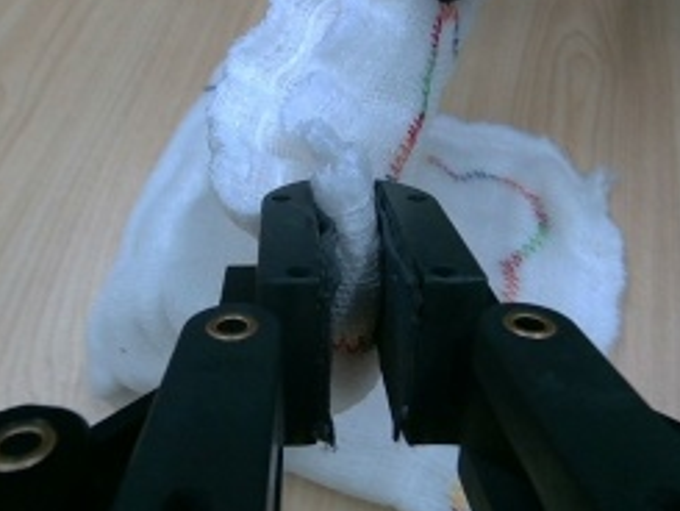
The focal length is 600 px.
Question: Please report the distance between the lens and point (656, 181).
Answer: 9 in

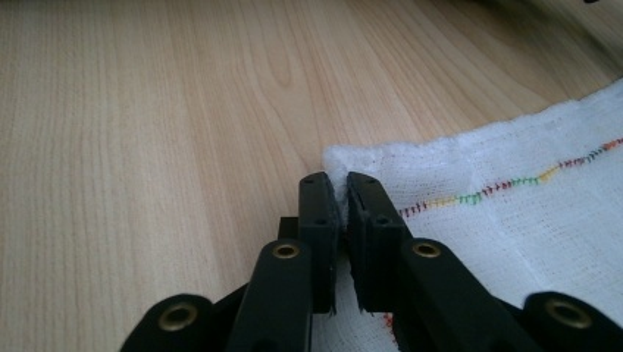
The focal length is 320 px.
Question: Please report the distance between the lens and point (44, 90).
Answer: 5 in

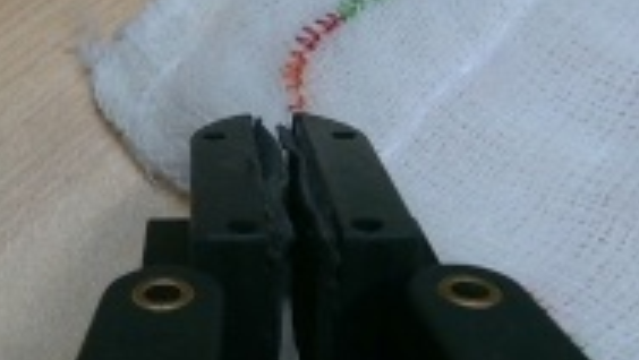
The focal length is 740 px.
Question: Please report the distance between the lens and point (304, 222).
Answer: 4 in

